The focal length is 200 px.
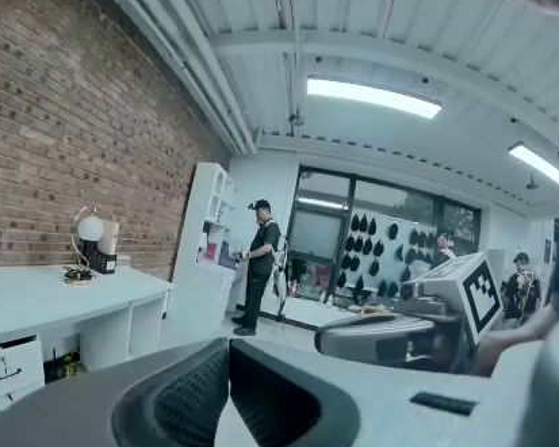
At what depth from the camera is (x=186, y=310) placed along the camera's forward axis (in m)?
1.962

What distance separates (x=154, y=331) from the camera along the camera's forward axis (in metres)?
1.078

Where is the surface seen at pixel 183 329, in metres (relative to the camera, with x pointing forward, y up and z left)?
(1.850, -1.160, 0.993)

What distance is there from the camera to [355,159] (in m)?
3.209

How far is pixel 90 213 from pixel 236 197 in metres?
2.384

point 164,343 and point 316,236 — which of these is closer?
point 164,343

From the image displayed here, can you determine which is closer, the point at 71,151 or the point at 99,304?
the point at 99,304

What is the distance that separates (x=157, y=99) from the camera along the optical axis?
1.384 meters

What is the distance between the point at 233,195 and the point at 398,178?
2.751 metres

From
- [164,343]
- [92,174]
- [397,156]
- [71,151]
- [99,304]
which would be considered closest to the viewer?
[99,304]

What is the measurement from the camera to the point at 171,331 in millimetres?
1718

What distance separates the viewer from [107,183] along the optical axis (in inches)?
41.98

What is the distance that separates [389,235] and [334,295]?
4.520 ft

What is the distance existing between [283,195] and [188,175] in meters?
1.574

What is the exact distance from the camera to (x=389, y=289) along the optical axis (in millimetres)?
3388

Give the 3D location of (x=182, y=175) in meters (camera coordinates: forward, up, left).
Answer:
(2.002, 0.541, 1.021)

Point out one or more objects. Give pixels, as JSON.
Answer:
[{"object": "lamp", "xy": [87, 244]}]

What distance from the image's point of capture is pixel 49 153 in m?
0.617
